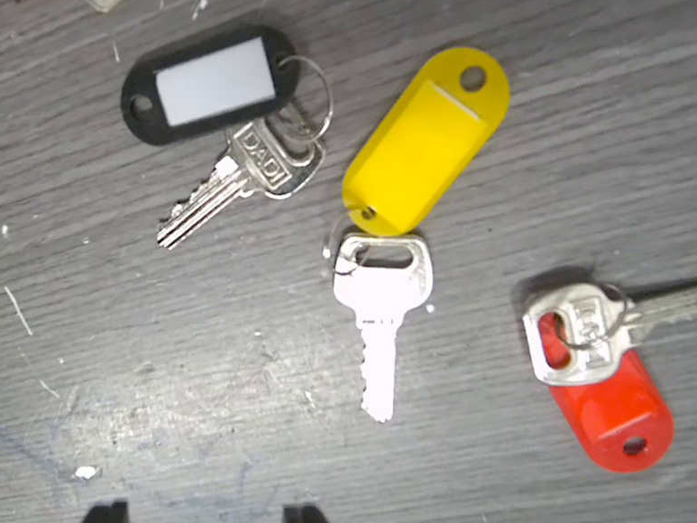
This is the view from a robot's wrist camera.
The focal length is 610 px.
distance camera the spot at [140, 518]
Answer in a sentence. It's roughly 20.4 cm from the lens.
What's the camera depth reading for the spot at [602, 59]? Tell me briefly. Approximately 15.1 cm.
which is deeper the spot at [51, 510] or the spot at [674, 198]
Tell me briefly. The spot at [51, 510].
Estimate depth: the spot at [132, 377]. Answer in a sentence. It's 18.6 cm away.
